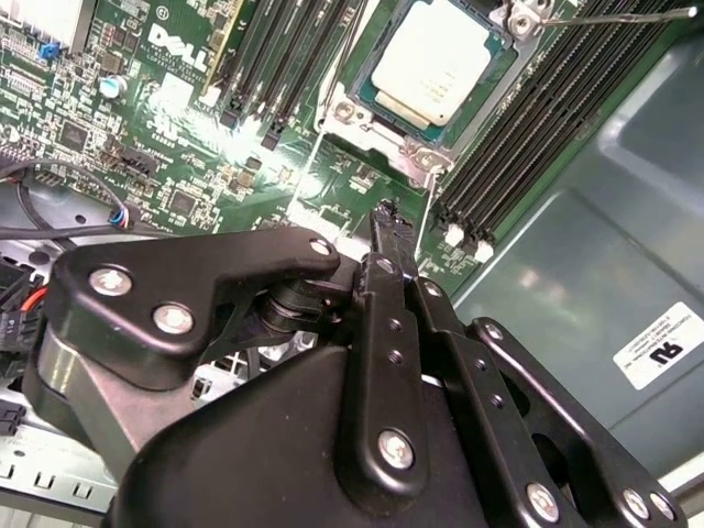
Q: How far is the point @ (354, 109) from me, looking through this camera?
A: 20.3cm
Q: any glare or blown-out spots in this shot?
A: Yes, bright glare on the board.
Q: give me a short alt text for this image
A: A black robot gripper reaches over a green Dell circuit board inside a metal chassis.
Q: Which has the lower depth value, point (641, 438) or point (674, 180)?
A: point (641, 438)
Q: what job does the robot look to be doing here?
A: Working on computer hardware, likely assembly or servicing.
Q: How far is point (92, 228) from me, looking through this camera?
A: 22.2cm
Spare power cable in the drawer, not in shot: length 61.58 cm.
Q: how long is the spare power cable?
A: The spare power cable is 61.58 cm long.
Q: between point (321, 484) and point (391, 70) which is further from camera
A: point (391, 70)
